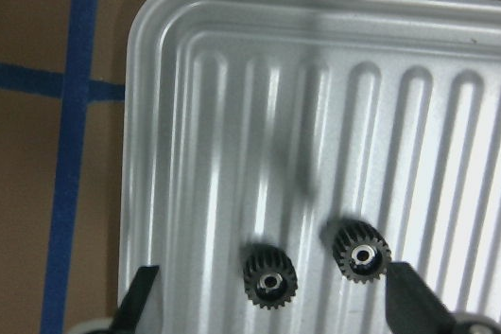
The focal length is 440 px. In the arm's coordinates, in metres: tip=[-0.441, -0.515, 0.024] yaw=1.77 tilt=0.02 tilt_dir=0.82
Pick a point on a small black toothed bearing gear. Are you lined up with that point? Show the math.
Small black toothed bearing gear: pixel (269, 274)
Where the gripper would land: (268, 259)
Error right in the image ≈ 0.001 m
Error up in the image ≈ -0.007 m
Image right, in the arm's axes = (cos(yaw), sin(yaw)) = (cos(1.77), sin(1.77)) = (-0.198, 0.980)
Image up, in the arm's axes = (-sin(yaw), cos(yaw)) = (-0.980, -0.198)
Move = error right × image right + error up × image up = 0.001 × (-0.198, 0.980) + (-0.007) × (-0.980, -0.198) = (0.007, 0.002) m
Goal = tip + move = (-0.441, -0.515) + (0.007, 0.002) = (-0.434, -0.513) m
Length of the move = √(0.007² + 0.002²) = 0.007 m
Lined up (within 0.02 m)? 0.007 < 0.02, so yes
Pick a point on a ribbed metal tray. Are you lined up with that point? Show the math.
Ribbed metal tray: pixel (292, 106)
Where the gripper would land: (268, 259)
Error right in the image ≈ 0.011 m
Error up in the image ≈ 0.060 m
Image right, in the arm's axes = (cos(yaw), sin(yaw)) = (cos(1.77), sin(1.77)) = (-0.198, 0.980)
Image up, in the arm's axes = (-sin(yaw), cos(yaw)) = (-0.980, -0.198)
Move = error right × image right + error up × image up = 0.011 × (-0.198, 0.980) + 0.060 × (-0.980, -0.198) = (-0.061, -0.001) m
Goal = tip + move = (-0.441, -0.515) + (-0.061, -0.001) = (-0.502, -0.516) m
Length of the move = √((-0.061)² + (-0.001)²) = 0.061 m
Lined up (within 0.02 m)? 0.061 ≥ 0.02, so no
